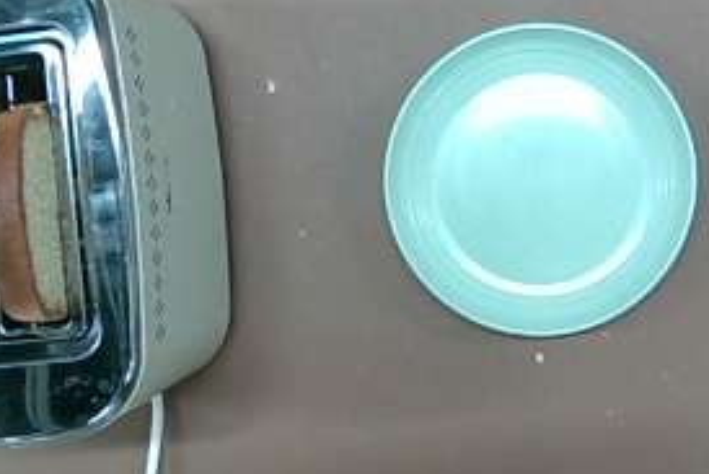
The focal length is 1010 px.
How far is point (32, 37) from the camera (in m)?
0.495
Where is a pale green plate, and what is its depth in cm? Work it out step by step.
Location: (539, 177)
Edges: (540, 24), (540, 335)
Apparent size = 335 - 24 = 311 px
Real size ~ 19.9 cm
Depth = focal length * real size / apparent size = 1010 * 19.9 / 311 = 64.6 cm
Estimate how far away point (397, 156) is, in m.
0.646
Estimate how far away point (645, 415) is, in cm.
65.6
